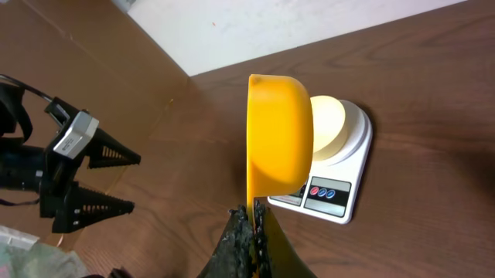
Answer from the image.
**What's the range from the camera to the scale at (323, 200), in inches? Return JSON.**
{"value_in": 15.4}

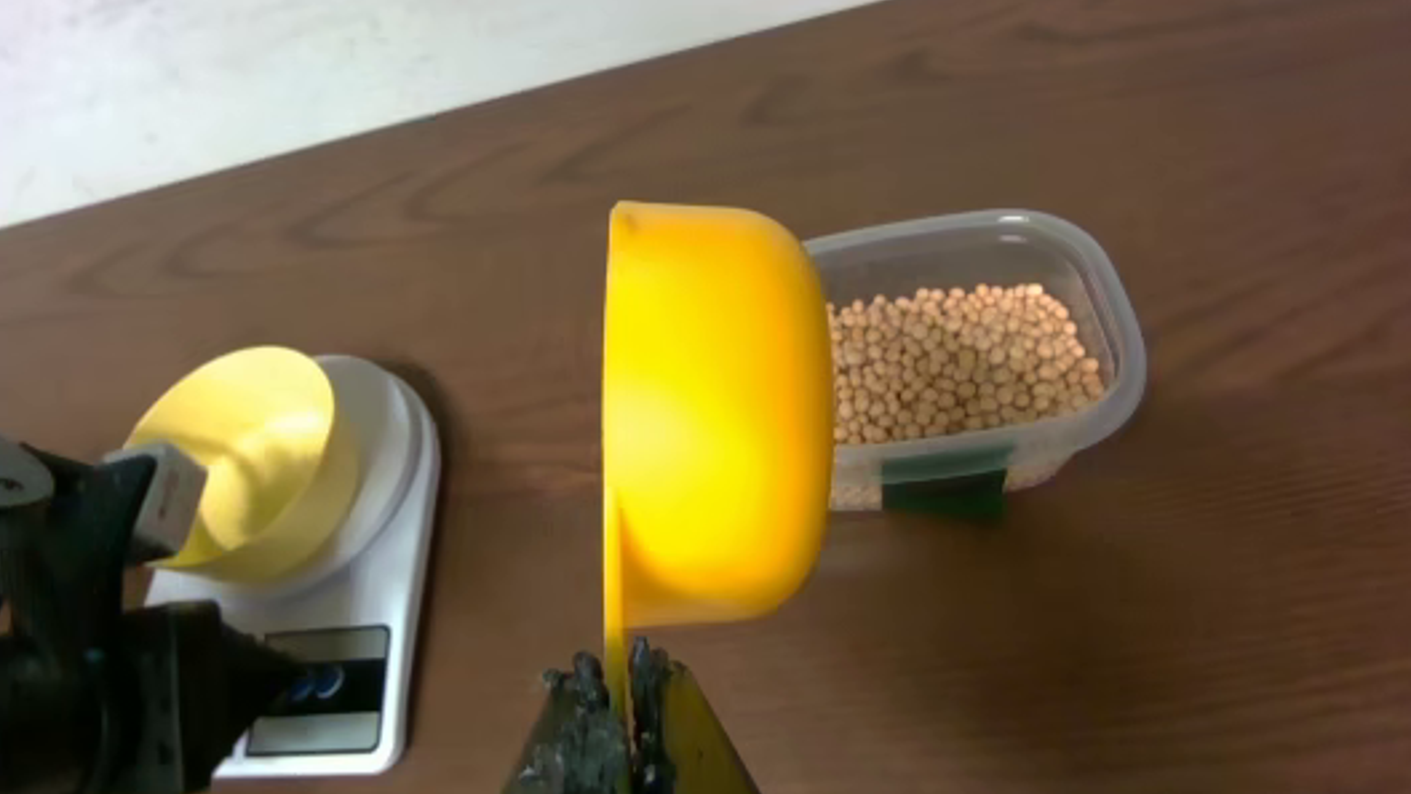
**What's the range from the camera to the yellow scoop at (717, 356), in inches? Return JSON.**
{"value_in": 3.9}

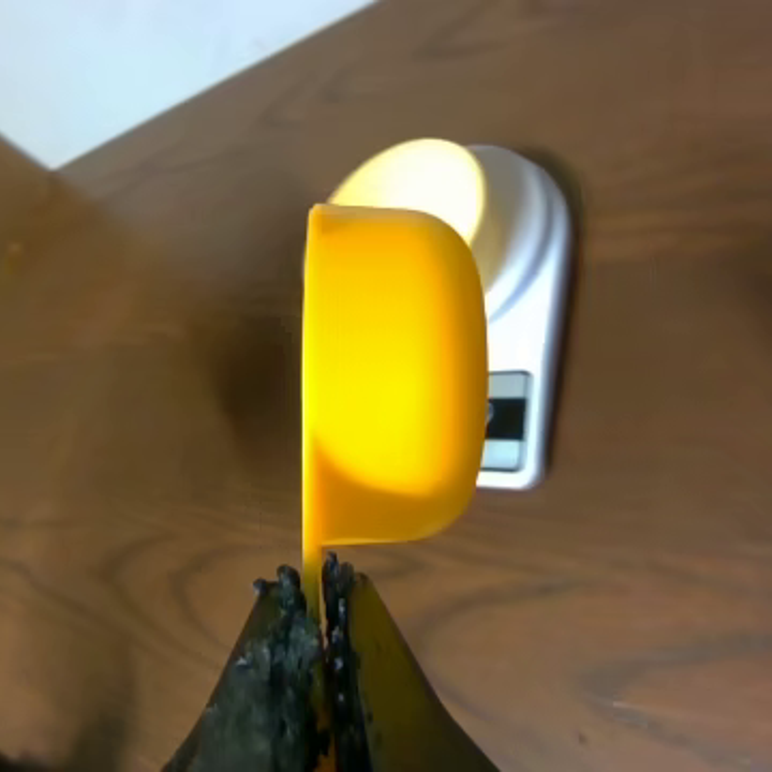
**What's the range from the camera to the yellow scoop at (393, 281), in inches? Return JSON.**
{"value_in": 4.0}

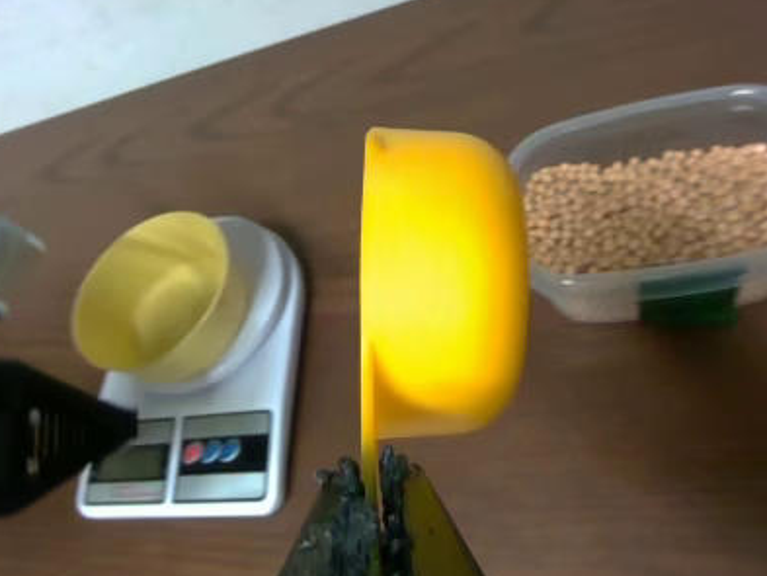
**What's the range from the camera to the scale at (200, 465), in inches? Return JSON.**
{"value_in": 15.8}

